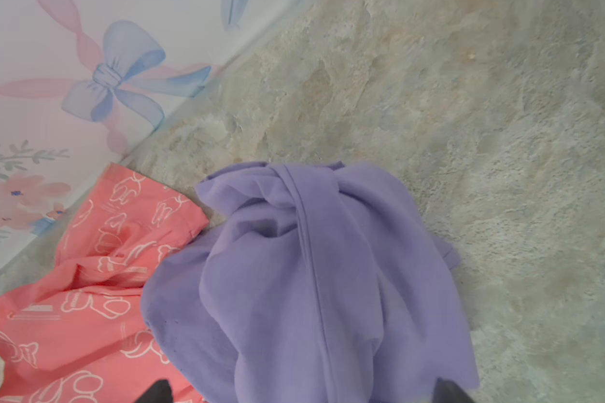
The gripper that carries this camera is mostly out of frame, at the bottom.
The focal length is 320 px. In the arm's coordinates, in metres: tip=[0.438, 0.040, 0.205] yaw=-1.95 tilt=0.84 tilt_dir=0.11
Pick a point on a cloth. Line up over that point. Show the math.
Cloth: at (304, 312)
Spot straight below the gripper: (376, 354)
Error right in the picture: about -0.025 m
Error up in the picture: about 0.020 m
Picture right, in the arm's axes = (cos(yaw), sin(yaw)) = (cos(-1.95), sin(-1.95)) = (-0.370, -0.929)
Picture up, in the arm's axes = (-sin(yaw), cos(yaw)) = (0.929, -0.370)
Move = error right * picture right + error up * picture up = -0.025 * (-0.370, -0.929) + 0.020 * (0.929, -0.370) = (0.028, 0.016) m
New position = tip + move = (0.438, 0.040) + (0.028, 0.016) = (0.466, 0.056) m
Length of the move = sqrt(0.028^2 + 0.016^2) = 0.032 m
Already lined up (within 0.02 m)? 0.032 >= 0.02, so no
